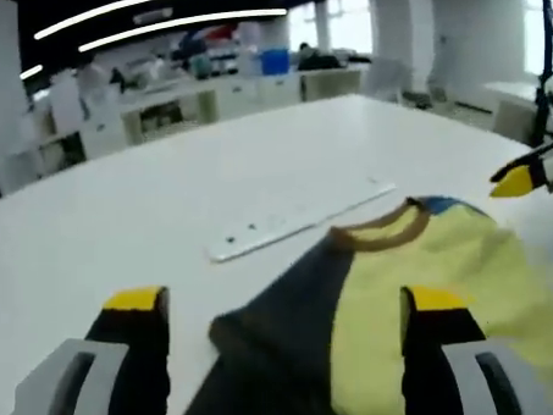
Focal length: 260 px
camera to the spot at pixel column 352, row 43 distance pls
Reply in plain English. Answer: Along the camera's viewing axis, the spot at pixel column 352, row 43 is 443.3cm out.
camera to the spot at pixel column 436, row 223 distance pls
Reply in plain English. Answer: Along the camera's viewing axis, the spot at pixel column 436, row 223 is 26.9cm out.
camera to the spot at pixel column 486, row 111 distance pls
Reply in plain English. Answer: Along the camera's viewing axis, the spot at pixel column 486, row 111 is 305.6cm out.
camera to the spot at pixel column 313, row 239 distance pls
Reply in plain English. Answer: Along the camera's viewing axis, the spot at pixel column 313, row 239 is 29.2cm out.
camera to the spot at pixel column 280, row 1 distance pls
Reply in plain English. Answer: Along the camera's viewing axis, the spot at pixel column 280, row 1 is 491.5cm out.
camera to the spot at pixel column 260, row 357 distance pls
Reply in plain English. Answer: Along the camera's viewing axis, the spot at pixel column 260, row 357 is 16.6cm out.
